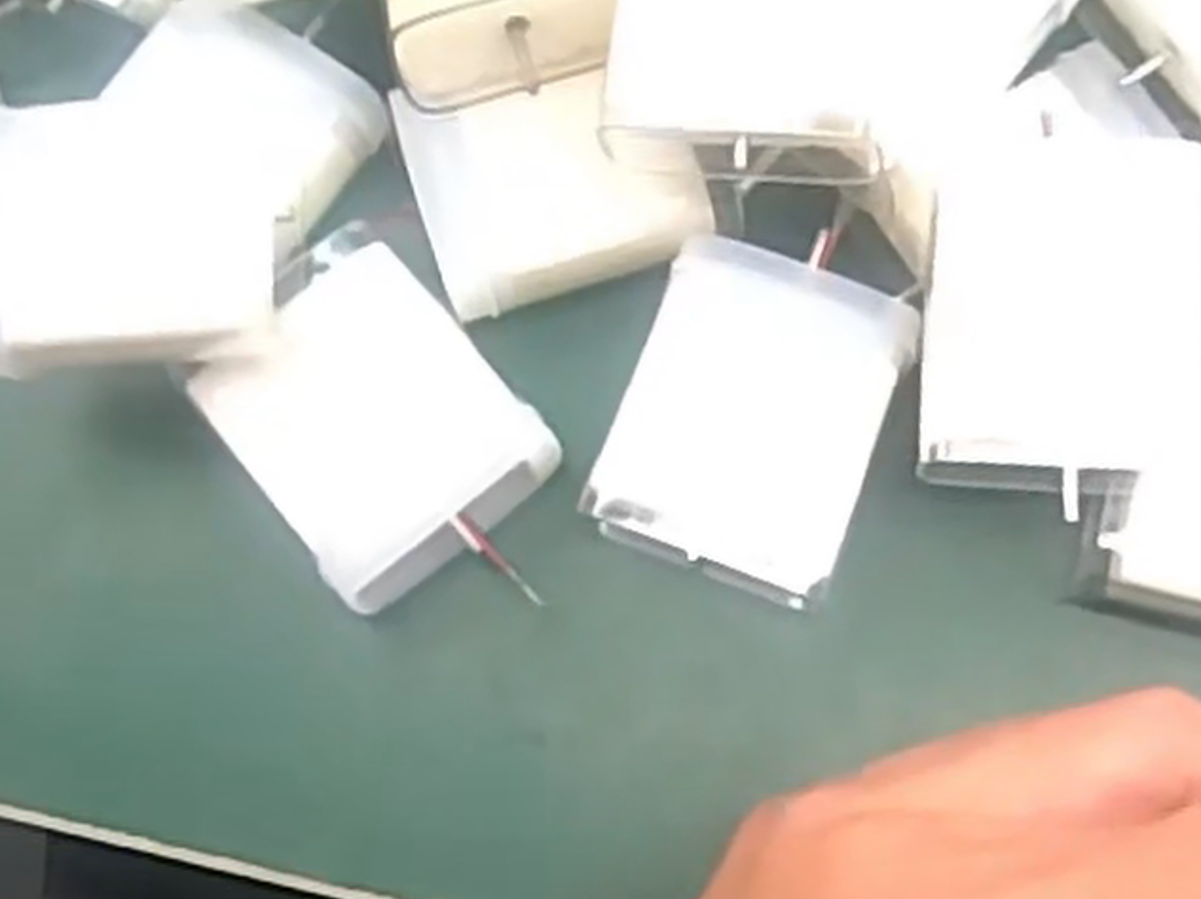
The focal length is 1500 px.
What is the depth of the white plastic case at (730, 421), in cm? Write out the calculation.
Endpoints: (815, 265), (696, 567)
Physical size ~ 5.3 cm
Size in the image = sqrt((815 - 696)**2 + (567 - 265)**2) = 325 px
Depth = focal length * physical size / size in the image = 1500 * 5.3 / 325 = 24.5 cm
